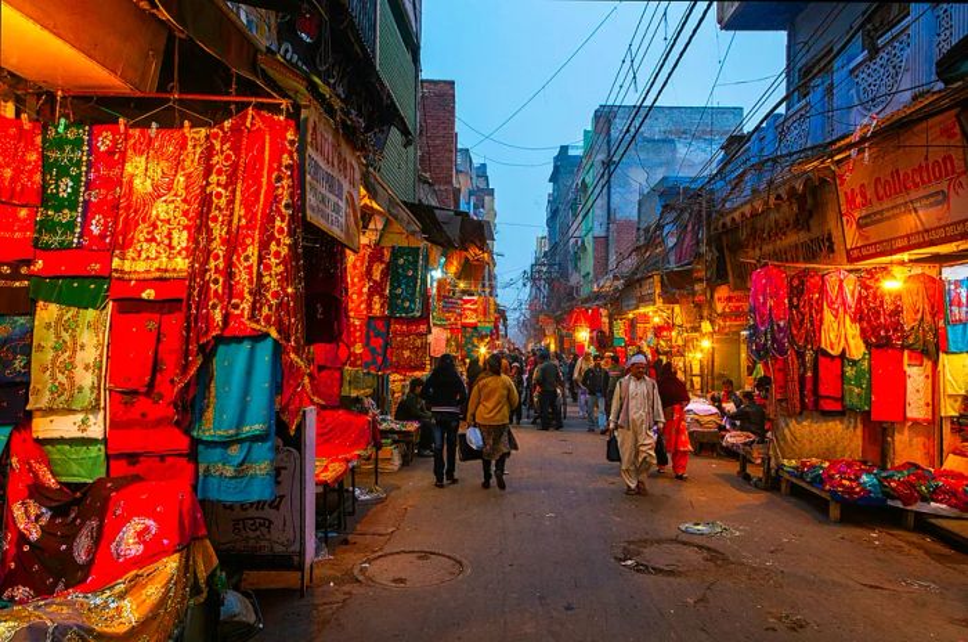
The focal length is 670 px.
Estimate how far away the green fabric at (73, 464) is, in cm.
386.9
